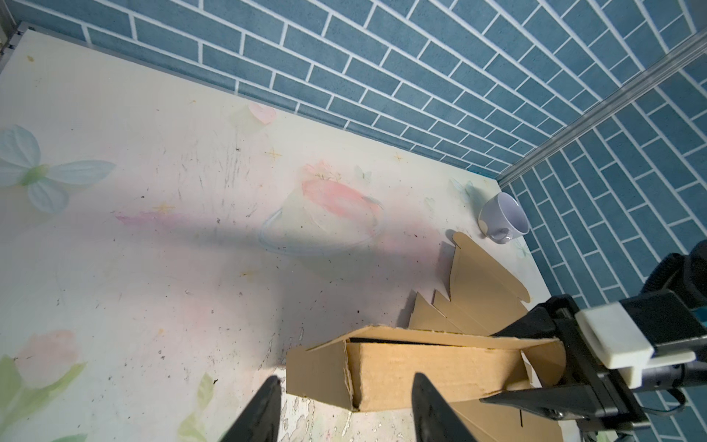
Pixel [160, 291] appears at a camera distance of 0.293m.
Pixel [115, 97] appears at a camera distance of 0.367m.
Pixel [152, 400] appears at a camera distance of 0.252m.
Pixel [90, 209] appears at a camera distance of 0.296m.
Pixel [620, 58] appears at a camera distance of 0.574m.
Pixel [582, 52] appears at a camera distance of 0.547m.
